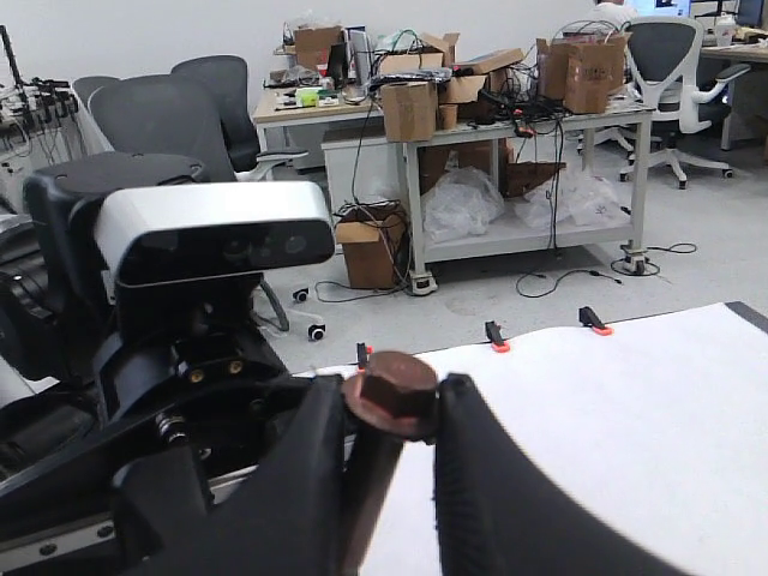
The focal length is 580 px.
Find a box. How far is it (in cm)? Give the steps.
Location: (409, 102)
Opposite edges: (409, 83), (409, 141)
Size in the image = 141 - 83 = 58 px
True size ≈ 20.2 cm
Distance from the camera = focal length · true size / size in the image = 580 · 20.2 / 58 = 202.0 cm
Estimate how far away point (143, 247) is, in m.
0.17
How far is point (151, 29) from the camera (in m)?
3.70
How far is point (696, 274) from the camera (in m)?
2.37
